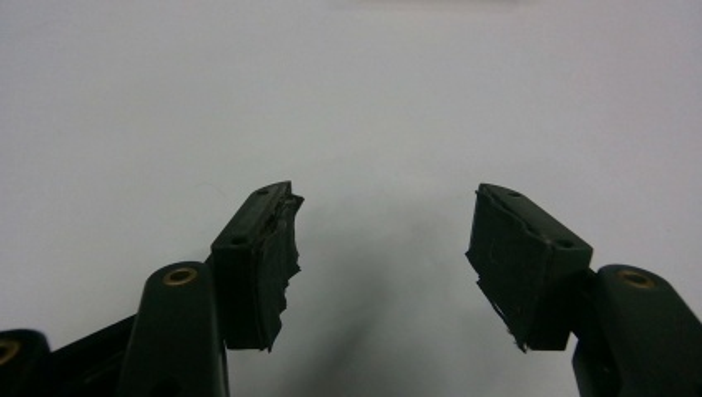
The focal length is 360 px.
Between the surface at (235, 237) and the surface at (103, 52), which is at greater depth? surface at (103, 52)
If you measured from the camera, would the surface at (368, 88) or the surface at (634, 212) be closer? surface at (634, 212)
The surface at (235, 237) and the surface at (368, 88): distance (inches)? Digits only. 5.7
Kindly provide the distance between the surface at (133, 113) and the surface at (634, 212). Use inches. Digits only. 9.7
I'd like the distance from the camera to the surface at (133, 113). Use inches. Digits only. 7.3
